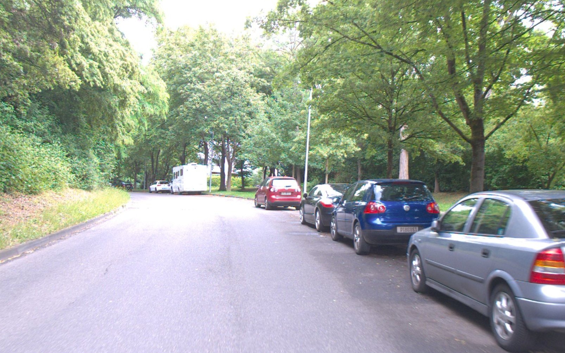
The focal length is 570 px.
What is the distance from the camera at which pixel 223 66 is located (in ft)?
169

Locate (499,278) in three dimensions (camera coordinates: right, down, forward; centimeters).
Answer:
(213, 96, 561)

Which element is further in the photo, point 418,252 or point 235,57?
point 235,57

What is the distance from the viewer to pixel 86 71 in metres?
22.9

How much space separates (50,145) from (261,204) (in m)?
10.9

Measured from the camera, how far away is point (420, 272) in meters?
7.88

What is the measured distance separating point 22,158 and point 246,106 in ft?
138

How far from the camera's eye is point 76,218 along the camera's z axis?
654 inches

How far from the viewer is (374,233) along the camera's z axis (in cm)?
1120

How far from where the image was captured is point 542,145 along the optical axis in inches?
958

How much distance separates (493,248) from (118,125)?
24804 millimetres

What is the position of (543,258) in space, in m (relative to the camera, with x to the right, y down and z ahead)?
(2.20, 0.66, 4.80)

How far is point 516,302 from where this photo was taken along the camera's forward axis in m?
5.20

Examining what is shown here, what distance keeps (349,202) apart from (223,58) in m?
48.1

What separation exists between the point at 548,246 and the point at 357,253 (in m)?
7.09

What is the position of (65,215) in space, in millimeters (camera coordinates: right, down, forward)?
(-6511, 1102, 17018)

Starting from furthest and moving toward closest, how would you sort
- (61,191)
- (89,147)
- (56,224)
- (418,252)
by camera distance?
(89,147) → (61,191) → (56,224) → (418,252)

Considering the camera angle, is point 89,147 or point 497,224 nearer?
point 497,224

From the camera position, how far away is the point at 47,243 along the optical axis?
493 inches

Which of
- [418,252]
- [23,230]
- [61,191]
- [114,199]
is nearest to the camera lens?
[418,252]

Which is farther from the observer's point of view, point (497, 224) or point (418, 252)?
point (418, 252)

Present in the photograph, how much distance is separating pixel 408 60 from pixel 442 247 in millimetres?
12610

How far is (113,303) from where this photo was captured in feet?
22.8
